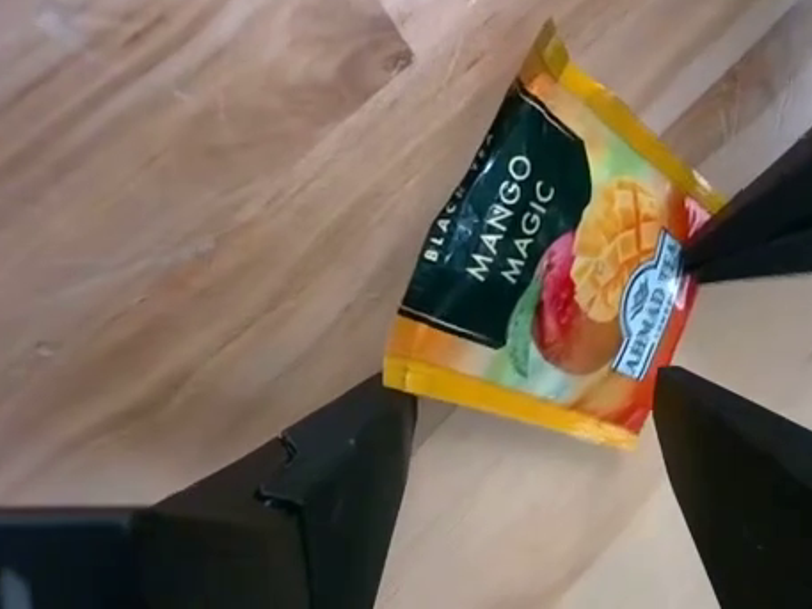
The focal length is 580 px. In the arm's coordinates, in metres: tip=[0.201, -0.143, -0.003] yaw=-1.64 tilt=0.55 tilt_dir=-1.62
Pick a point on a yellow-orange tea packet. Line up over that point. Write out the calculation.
Yellow-orange tea packet: pixel (539, 253)
Where the gripper would land: (536, 388)
Gap right in the picture: about 0.001 m
Gap up in the picture: about 0.027 m
Picture right, in the arm's axes = (cos(yaw), sin(yaw)) = (cos(-1.64), sin(-1.64)) = (-0.069, -0.998)
Picture up, in the arm's axes = (-sin(yaw), cos(yaw)) = (0.998, -0.069)
Move = gap right * picture right + gap up * picture up = 0.001 * (-0.069, -0.998) + 0.027 * (0.998, -0.069) = (0.027, -0.003) m
Target = tip + move = (0.201, -0.143) + (0.027, -0.003) = (0.228, -0.146) m
Distance to move = sqrt(0.027^2 + (-0.003)^2) = 0.027 m
Already lined up (within 0.02 m)? 0.027 >= 0.02, so no
